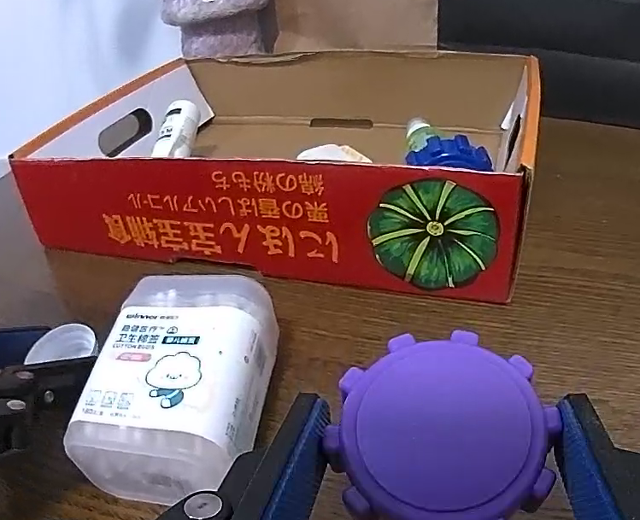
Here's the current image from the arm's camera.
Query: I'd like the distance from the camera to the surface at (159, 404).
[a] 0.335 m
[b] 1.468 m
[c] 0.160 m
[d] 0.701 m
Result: [c]
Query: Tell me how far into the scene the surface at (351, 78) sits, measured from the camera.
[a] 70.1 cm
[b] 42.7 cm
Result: [b]
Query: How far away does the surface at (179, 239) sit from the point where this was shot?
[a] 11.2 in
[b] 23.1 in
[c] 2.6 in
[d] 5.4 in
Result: [a]
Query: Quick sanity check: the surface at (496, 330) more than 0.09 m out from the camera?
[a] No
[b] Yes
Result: [b]
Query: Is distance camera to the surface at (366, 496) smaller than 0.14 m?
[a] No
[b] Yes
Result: [b]
